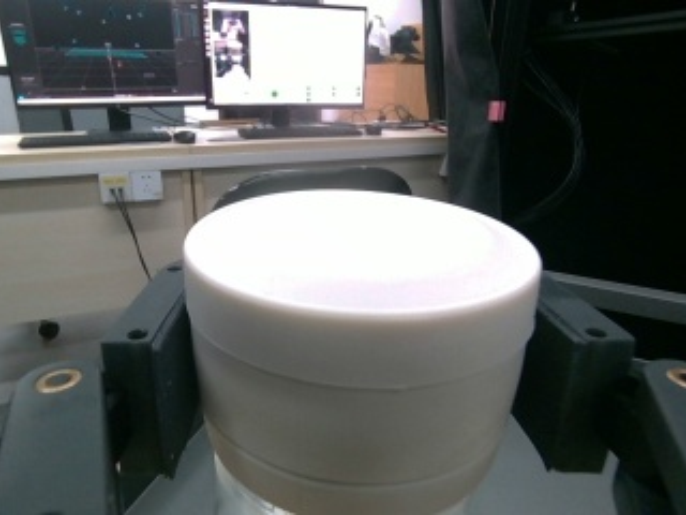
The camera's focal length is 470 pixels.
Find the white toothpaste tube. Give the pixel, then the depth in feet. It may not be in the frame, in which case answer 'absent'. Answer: absent
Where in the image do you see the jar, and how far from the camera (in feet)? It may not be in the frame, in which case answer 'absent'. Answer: (361, 355), 0.2 ft
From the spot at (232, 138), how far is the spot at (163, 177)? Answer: about 1.0 ft
